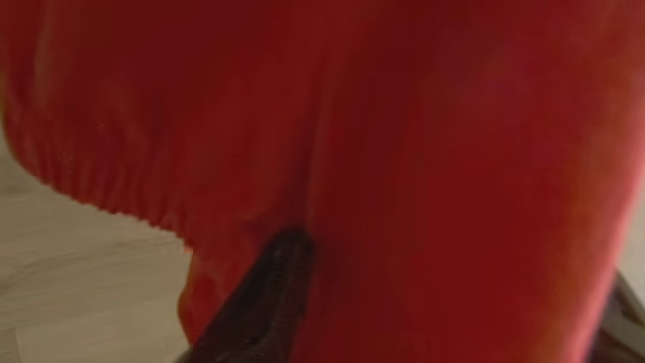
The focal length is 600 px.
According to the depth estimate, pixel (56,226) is 87.5 centimetres from the camera.
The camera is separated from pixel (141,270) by 84.1 centimetres.
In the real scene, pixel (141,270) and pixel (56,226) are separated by 13.6 centimetres, point to point.
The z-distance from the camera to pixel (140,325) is 77.1 centimetres.
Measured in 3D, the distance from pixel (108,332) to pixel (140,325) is 3.4 centimetres.
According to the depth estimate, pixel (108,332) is 75.5 centimetres from the camera.
